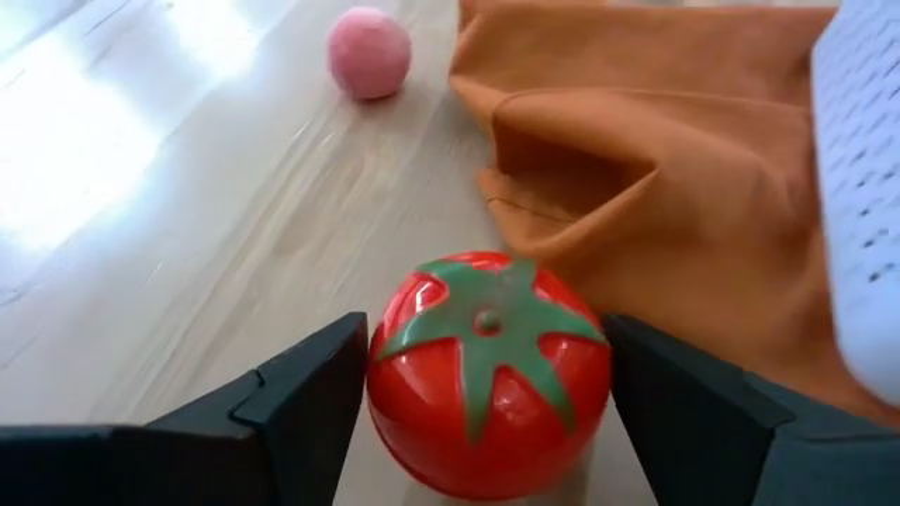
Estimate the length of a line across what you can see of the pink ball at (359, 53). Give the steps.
True size ≈ 3.1 cm
Edge pixels: (328, 53), (409, 53)
Size in the image = 409 − 328 = 81 px
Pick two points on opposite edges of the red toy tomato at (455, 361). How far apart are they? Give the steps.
True size ≈ 4.8 cm
Edge pixels: (380, 324), (594, 431)
Size in the image = √((594 − 380)² + (431 − 324)²) = 239 px
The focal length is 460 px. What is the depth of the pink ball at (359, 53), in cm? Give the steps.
Depth = focal length × true size ÷ size in the image = 460 × 3.1 ÷ 81 = 17.6 cm
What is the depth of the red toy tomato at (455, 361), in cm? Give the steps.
Depth = focal length × true size ÷ size in the image = 460 × 4.8 ÷ 239 = 9.2 cm
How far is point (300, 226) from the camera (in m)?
0.15
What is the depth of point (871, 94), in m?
0.14
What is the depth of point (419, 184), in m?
0.17
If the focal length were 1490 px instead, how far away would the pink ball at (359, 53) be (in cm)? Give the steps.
Depth = focal length × true size ÷ size in the image = 1490 × 3.1 ÷ 81 = 57.0 cm
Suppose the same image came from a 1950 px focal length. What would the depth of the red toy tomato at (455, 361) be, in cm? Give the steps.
Depth = focal length × true size ÷ size in the image = 1950 × 4.8 ÷ 239 = 39.2 cm
